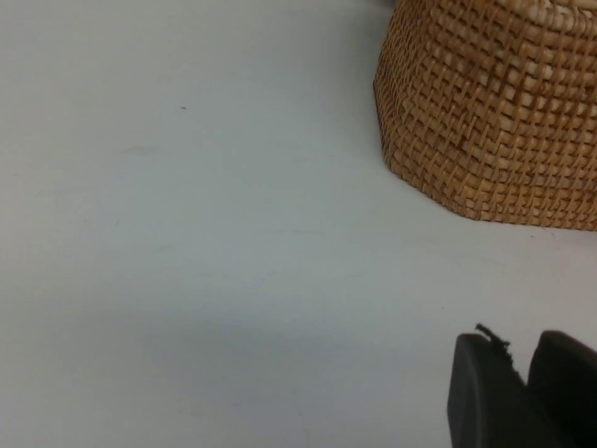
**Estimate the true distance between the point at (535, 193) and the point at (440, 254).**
0.061 m.

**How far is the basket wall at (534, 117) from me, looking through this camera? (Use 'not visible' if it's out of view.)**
0.260 m.

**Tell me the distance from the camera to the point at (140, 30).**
0.386 m.

